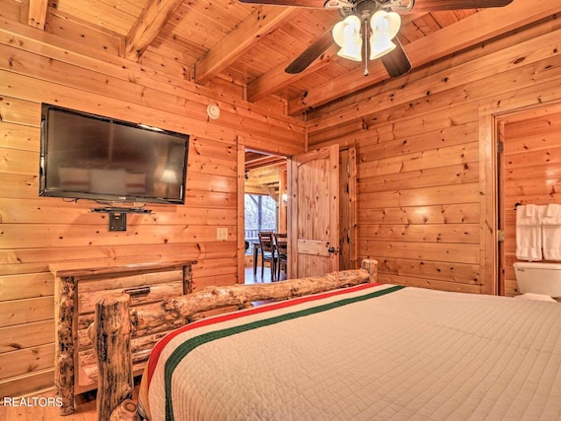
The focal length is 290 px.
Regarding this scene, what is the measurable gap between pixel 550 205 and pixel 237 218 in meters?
3.59

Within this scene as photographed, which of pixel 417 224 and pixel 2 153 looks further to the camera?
pixel 417 224

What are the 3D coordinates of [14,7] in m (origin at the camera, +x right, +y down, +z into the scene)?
(-1.89, -1.44, 2.14)

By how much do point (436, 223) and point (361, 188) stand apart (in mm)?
926

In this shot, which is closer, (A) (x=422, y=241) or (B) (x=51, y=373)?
(B) (x=51, y=373)

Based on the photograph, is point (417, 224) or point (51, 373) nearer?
point (51, 373)

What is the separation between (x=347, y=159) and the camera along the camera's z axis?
137 inches

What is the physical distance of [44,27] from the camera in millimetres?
2230

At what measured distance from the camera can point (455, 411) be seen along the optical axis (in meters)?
0.62

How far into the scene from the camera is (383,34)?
1.56 meters

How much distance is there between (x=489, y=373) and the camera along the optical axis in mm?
787

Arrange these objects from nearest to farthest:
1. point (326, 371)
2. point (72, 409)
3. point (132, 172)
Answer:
1. point (326, 371)
2. point (72, 409)
3. point (132, 172)

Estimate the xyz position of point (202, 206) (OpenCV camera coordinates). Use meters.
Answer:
(-0.78, -0.04, 2.96)

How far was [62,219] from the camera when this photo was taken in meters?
2.25

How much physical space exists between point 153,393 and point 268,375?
475 mm

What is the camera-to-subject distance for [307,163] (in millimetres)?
3681

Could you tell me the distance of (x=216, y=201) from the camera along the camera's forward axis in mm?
3070

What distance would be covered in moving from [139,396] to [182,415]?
0.40 meters

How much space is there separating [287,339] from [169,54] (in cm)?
285

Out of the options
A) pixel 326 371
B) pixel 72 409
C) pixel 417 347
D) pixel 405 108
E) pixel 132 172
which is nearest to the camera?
pixel 326 371

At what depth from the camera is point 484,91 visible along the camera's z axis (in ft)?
8.03

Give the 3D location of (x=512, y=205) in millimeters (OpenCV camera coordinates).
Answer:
(2994, -64, 3650)

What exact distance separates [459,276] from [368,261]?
3.35 ft
